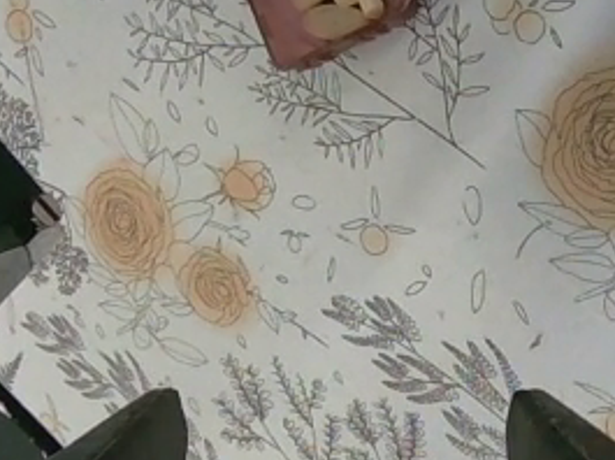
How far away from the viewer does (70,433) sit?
367 millimetres

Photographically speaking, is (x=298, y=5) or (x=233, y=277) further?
(x=233, y=277)

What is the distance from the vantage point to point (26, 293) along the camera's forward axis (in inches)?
14.18

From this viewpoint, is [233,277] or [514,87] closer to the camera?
[514,87]

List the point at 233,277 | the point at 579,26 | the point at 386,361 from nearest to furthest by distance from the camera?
the point at 579,26 → the point at 386,361 → the point at 233,277

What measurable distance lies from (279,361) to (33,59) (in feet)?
0.449

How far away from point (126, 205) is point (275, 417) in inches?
3.52

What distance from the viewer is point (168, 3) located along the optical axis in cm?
29.1

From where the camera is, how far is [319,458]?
0.992 feet

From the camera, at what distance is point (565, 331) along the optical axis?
0.246 metres

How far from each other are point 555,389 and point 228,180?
4.75 inches

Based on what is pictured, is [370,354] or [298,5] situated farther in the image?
[370,354]

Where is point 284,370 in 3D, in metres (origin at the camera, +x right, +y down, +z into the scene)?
(-0.008, 0.047, 0.301)

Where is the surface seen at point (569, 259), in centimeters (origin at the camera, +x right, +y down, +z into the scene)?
(7.0, 0.8, 24.1)

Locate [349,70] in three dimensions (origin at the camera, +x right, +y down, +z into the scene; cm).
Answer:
(1.2, -4.5, 26.3)

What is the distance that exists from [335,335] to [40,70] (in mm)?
141

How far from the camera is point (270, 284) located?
296 mm

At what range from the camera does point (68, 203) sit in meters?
0.336

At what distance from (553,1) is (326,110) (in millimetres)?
73

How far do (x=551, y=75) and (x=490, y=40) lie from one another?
0.73 inches

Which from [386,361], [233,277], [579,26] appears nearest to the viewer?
[579,26]

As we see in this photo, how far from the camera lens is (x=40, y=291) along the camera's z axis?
356 mm

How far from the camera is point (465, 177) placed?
25.1 cm
